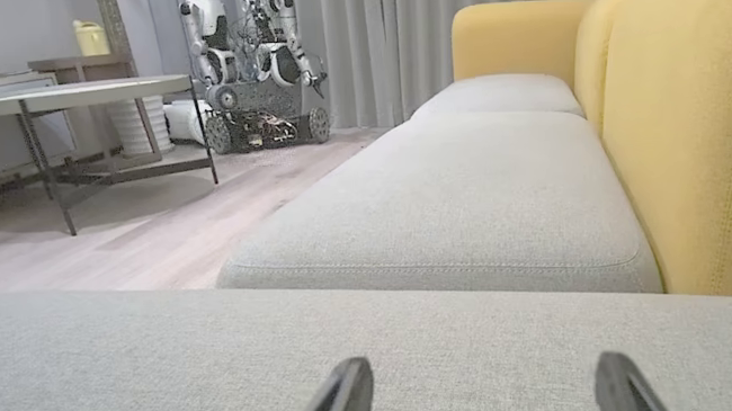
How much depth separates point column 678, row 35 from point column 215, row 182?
2091 mm

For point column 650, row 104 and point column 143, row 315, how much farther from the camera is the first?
304 mm

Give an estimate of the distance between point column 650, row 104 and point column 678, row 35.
142 mm

